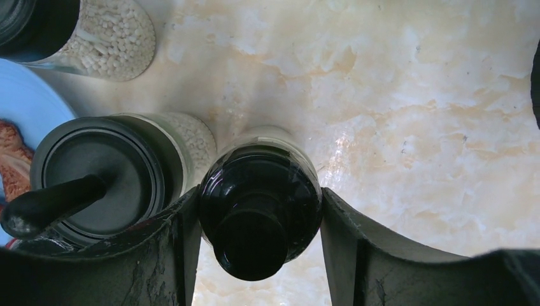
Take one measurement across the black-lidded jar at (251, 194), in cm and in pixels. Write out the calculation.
True size ≈ 5.7 cm
Opposite edges: (221, 153), (297, 255)
Size in pixels = √((297 − 221)² + (255 − 153)²) = 127 px
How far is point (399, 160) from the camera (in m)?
0.230
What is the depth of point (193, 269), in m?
0.121
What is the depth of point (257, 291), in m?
0.250
